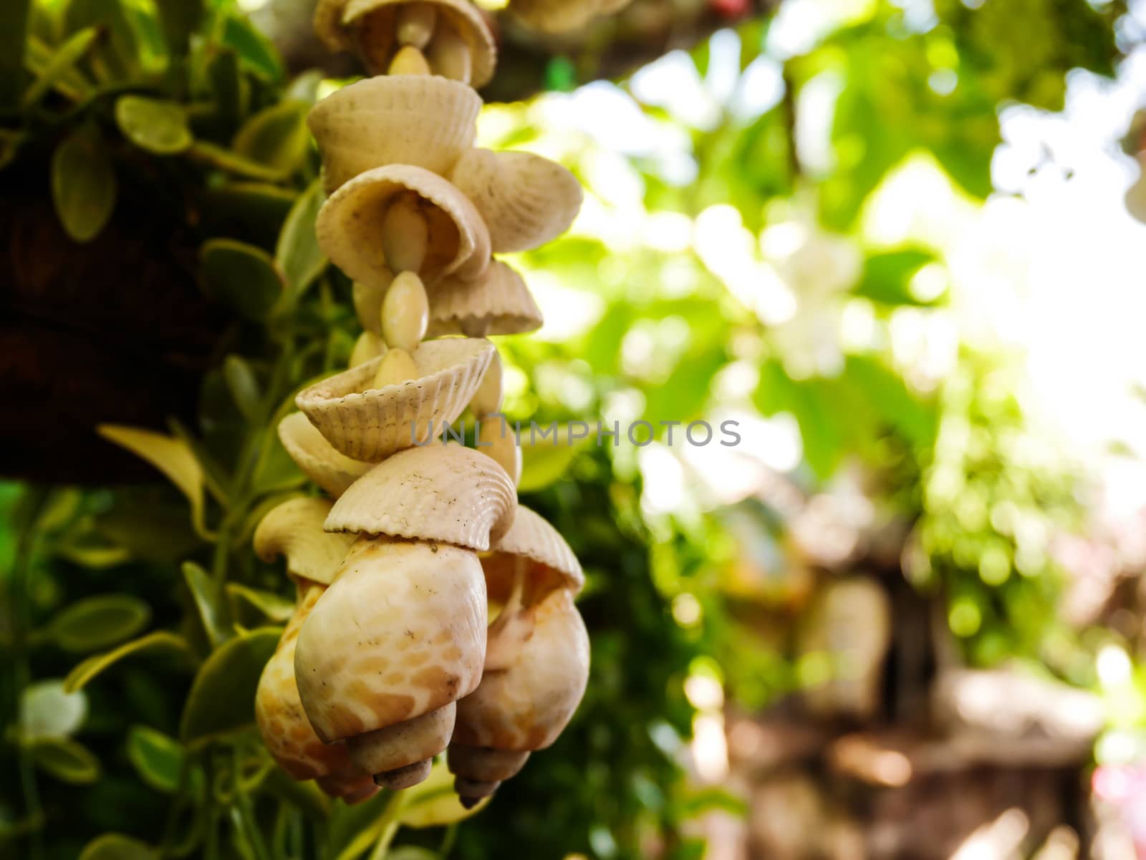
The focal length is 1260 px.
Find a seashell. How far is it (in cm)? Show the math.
Position in the image: (393, 651)
Endpoints: (361, 764), (423, 542)
Span in the image = sqrt((423 - 361)**2 + (764 - 542)**2) = 230 px
Actual span ~ 3.5 cm
Depth = focal length * actual span / span in the image = 1260 * 3.5 / 230 = 19.2 cm
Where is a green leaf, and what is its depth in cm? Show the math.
Position in the image: (127, 651)
Endpoints: (64, 678), (186, 640)
Span in the image = sqrt((186 - 64)**2 + (678 - 640)**2) = 128 px
Actual span ~ 2.9 cm
Depth = focal length * actual span / span in the image = 1260 * 2.9 / 128 = 28.5 cm
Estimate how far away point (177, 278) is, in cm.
35.8
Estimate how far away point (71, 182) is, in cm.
33.2
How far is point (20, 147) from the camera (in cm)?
34.4
